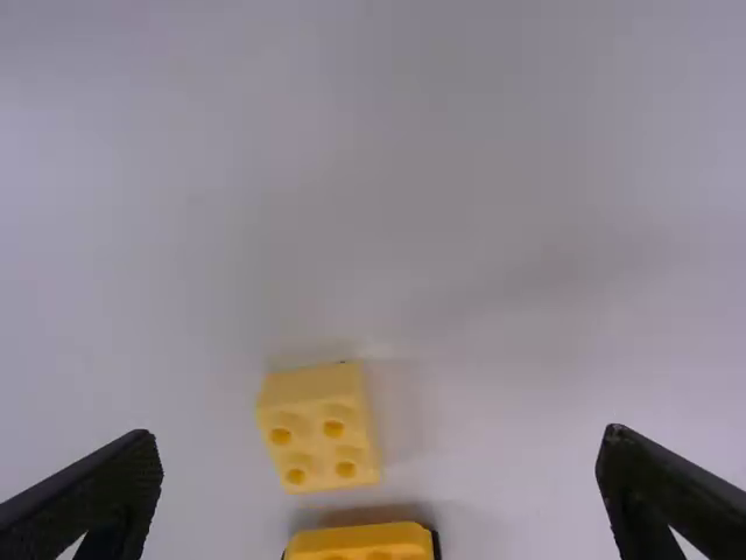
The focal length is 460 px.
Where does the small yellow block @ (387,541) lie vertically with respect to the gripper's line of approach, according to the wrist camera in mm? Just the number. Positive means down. 73
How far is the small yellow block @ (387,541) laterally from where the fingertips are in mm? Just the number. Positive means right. 4
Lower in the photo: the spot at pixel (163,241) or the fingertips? the fingertips
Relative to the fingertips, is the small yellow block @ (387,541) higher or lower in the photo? lower
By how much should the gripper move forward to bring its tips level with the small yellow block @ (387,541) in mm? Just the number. 31
